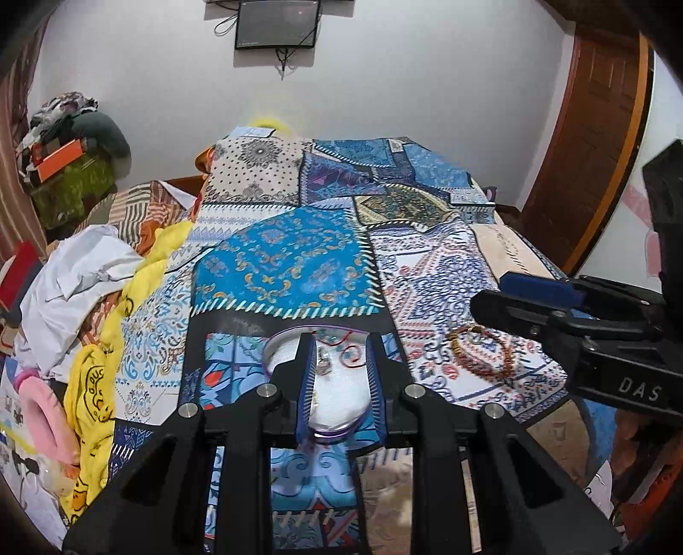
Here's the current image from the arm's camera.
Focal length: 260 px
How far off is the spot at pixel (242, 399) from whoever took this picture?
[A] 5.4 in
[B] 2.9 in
B
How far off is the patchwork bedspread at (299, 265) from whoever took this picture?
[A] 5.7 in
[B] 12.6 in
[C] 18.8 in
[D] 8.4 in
B
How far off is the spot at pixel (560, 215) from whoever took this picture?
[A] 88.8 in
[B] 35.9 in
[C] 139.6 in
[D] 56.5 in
D
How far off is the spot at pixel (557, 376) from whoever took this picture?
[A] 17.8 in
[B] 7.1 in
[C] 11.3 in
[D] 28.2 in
B
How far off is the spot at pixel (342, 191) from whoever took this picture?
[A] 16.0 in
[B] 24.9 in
B
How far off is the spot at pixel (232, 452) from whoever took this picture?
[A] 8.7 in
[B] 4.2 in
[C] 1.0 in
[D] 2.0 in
D
